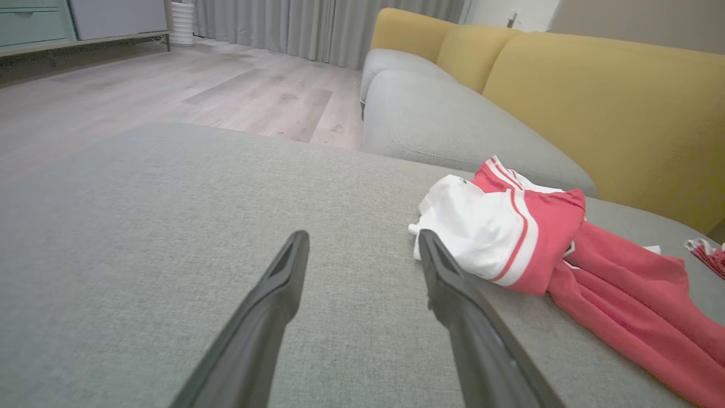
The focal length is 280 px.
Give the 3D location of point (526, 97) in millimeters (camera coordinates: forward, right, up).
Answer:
(1120, 675, 490)

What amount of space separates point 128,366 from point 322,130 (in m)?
1.461

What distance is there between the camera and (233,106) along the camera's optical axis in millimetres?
1547

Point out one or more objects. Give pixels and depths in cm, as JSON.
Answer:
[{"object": "mustard-yellow backrest", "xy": [595, 113], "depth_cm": 77.4}]

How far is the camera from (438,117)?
2.462ft

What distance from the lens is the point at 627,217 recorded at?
431 mm

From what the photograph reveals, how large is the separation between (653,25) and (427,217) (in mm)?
1375

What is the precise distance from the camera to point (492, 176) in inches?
12.75

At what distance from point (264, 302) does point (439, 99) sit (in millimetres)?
985

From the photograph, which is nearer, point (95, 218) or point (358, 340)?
point (358, 340)

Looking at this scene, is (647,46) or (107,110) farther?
(107,110)

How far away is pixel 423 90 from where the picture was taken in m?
1.017

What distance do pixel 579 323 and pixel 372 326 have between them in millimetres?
174

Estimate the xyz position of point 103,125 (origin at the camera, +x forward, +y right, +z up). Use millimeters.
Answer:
(1103, -1073, 376)

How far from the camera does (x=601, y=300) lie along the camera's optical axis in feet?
0.739

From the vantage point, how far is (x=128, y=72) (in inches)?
66.20

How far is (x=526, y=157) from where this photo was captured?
0.656m

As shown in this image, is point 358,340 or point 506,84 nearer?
point 358,340
